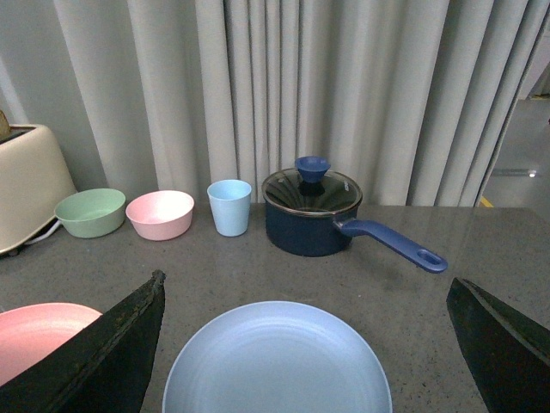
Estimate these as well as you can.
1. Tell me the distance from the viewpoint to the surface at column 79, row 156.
27.7 inches
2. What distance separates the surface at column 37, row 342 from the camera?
15.4 inches
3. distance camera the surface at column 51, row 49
23.4 inches
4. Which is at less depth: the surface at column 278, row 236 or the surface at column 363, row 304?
the surface at column 363, row 304
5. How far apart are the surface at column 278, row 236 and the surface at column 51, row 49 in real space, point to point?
20.2 inches
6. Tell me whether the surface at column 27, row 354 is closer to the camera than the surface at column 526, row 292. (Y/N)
Y
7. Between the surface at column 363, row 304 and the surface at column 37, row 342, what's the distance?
16.0 inches
